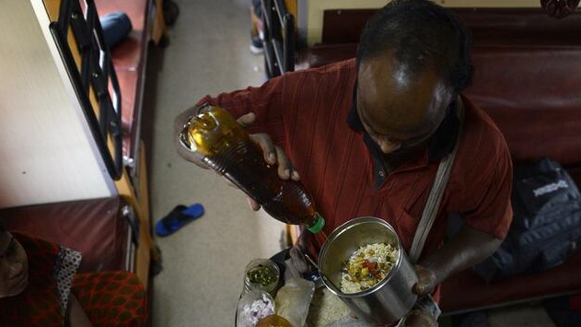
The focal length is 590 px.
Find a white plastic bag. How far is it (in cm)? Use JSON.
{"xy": [295, 293], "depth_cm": 99.2}
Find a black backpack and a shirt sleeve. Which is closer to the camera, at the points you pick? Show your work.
Black backpack: pixel (540, 222), depth ~ 153.9 cm
Shirt sleeve: pixel (490, 192), depth ~ 101.1 cm
Compare the depths: 101.1 < 153.9
Closer to the camera: shirt sleeve
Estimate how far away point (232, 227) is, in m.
1.969
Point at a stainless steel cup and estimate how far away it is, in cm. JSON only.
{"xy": [381, 293], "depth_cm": 80.0}
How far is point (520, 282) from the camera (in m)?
1.567
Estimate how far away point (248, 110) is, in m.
1.005
